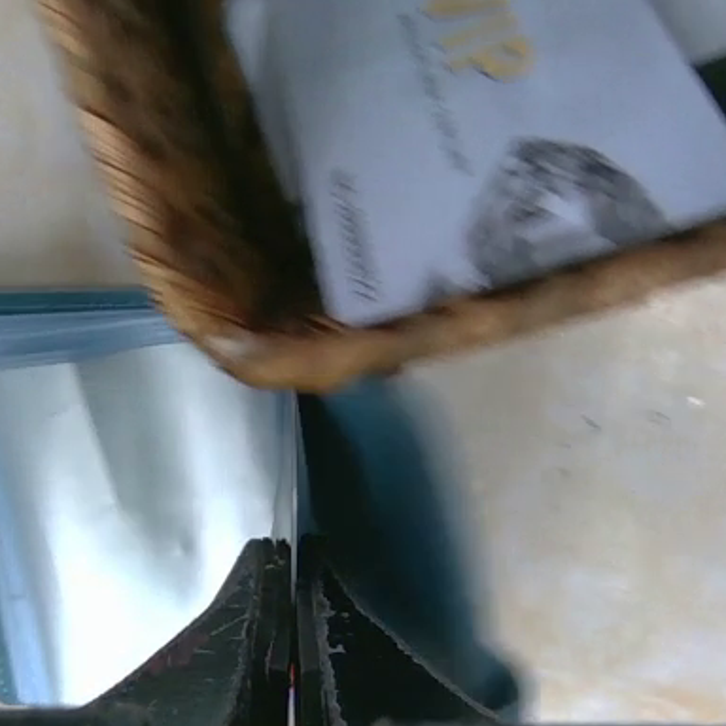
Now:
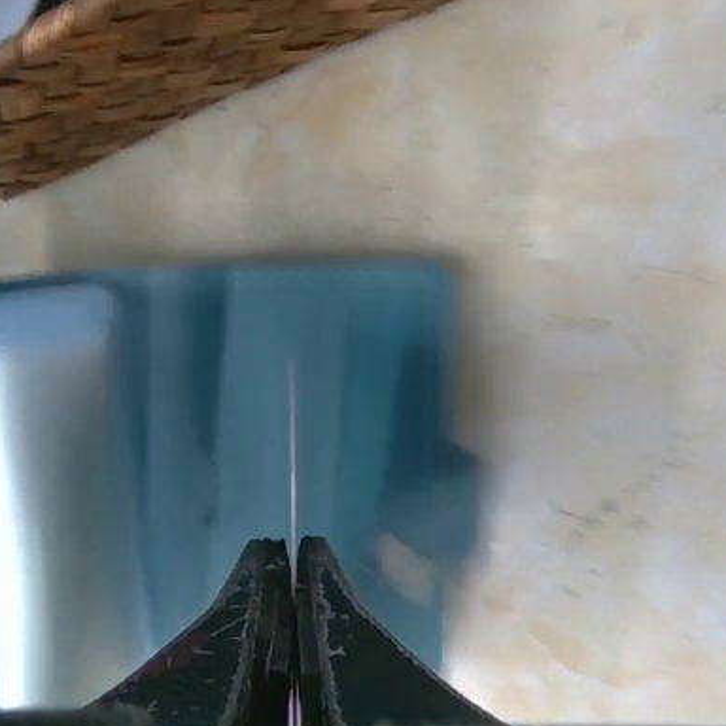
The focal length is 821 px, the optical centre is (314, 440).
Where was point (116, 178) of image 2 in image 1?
hidden
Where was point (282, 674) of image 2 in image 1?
on the gripper
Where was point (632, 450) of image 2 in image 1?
out of view
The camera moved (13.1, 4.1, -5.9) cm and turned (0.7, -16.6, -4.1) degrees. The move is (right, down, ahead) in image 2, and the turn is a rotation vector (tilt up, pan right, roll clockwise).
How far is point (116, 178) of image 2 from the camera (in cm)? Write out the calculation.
Match in image 1: hidden, so can't triangulate
Depth ≈ 21.2 cm
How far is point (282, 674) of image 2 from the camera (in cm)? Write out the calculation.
Match in image 1: it moves with the camera, so can't triangulate
Depth ≈ 9.2 cm
